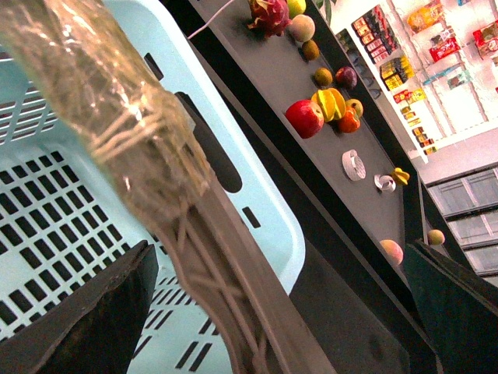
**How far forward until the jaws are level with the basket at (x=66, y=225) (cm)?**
about 18.5 cm

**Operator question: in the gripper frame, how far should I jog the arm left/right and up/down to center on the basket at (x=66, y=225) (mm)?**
202 mm left and 127 mm down

